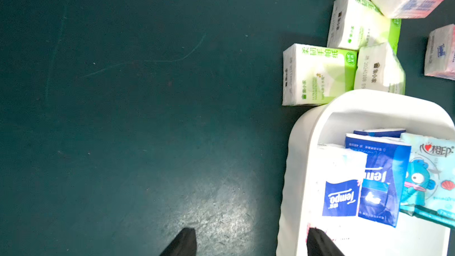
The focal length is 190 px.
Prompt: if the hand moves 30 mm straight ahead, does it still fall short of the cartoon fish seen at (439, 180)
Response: yes

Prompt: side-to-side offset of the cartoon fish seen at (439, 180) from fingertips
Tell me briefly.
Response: 161 mm right or so.

